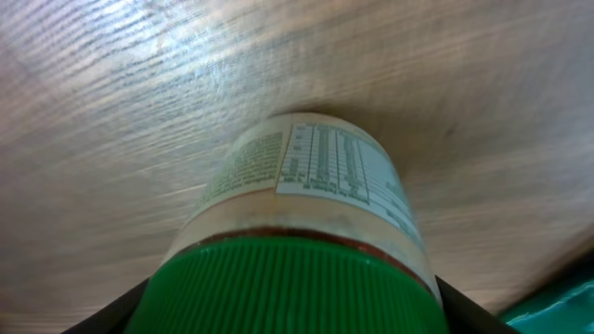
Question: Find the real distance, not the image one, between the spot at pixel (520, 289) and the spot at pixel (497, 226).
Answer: 0.036 m

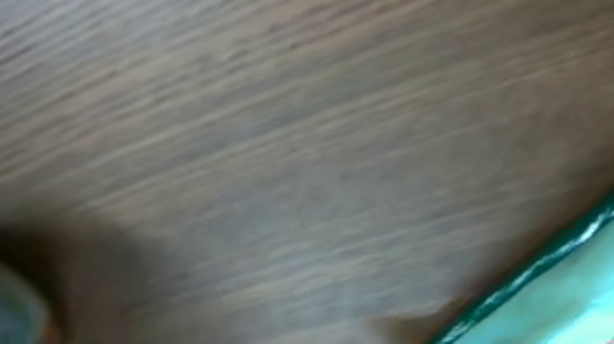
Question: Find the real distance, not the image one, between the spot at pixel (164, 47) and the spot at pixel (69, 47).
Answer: 0.027 m

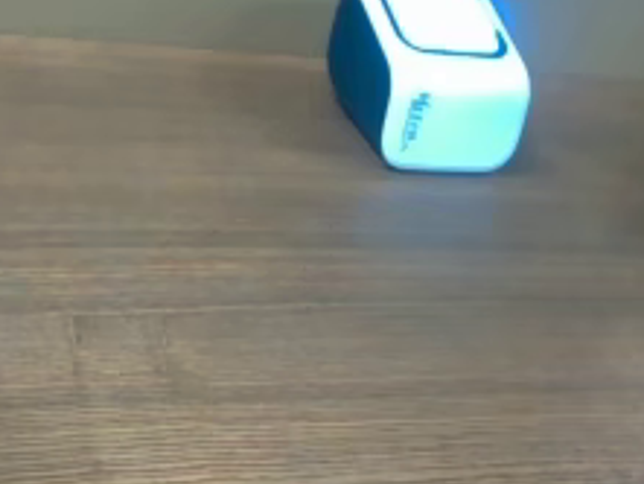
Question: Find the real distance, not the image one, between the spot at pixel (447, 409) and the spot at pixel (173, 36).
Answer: 0.343 m

